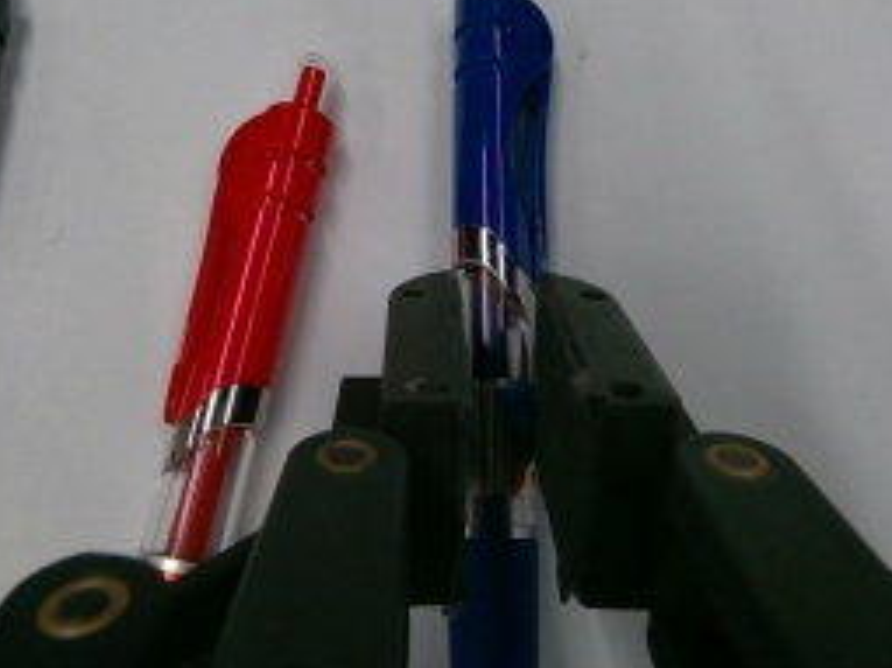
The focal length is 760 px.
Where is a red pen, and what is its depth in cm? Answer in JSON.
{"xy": [274, 166], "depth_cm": 11.3}
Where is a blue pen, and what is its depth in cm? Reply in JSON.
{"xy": [505, 36], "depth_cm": 10.1}
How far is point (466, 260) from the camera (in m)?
0.09
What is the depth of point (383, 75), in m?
0.13
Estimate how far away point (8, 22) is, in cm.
13.2
